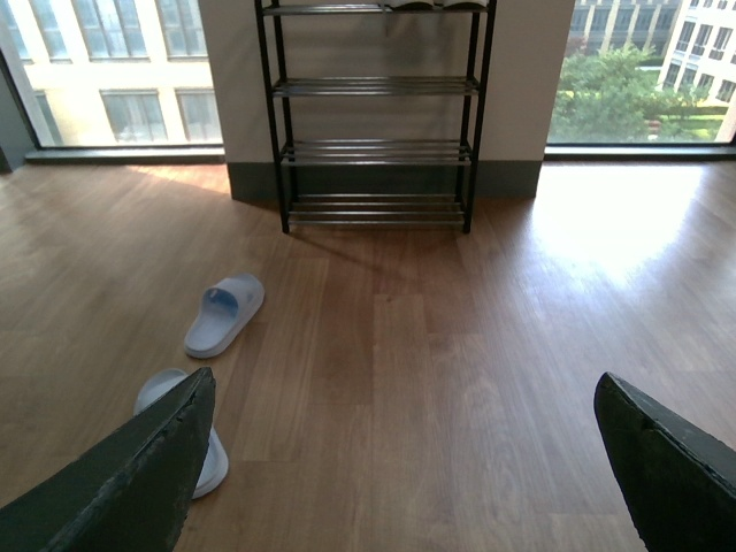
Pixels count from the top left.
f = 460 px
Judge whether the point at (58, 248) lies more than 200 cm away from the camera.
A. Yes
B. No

B

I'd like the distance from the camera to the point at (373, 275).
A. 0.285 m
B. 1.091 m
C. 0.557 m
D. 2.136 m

B

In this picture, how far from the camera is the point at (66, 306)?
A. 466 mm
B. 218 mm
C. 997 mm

C

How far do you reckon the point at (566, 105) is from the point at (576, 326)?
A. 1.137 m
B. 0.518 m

A

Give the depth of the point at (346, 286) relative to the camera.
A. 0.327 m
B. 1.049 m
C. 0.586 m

B

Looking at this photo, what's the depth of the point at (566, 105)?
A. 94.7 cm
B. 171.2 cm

B

